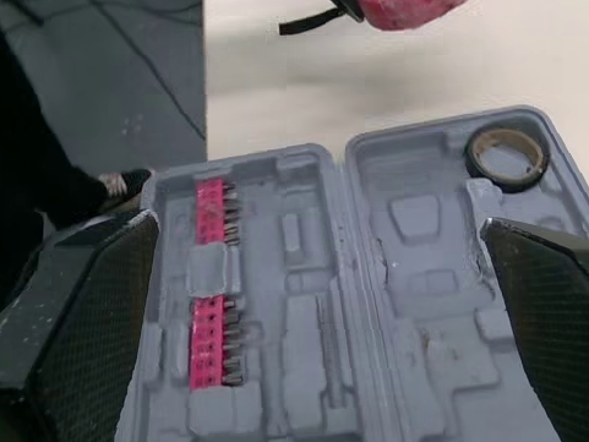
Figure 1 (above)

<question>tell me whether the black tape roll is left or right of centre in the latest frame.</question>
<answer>right</answer>
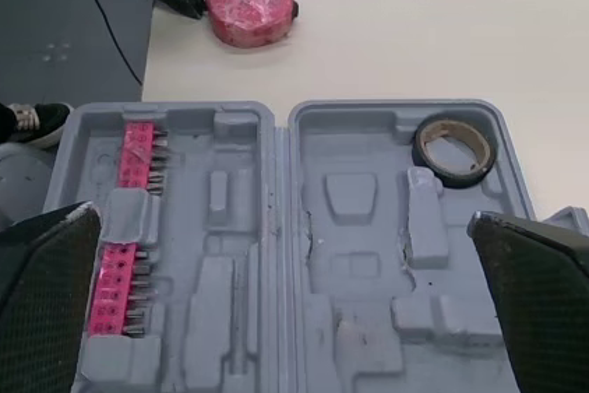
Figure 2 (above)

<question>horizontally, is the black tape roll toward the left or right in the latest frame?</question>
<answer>right</answer>
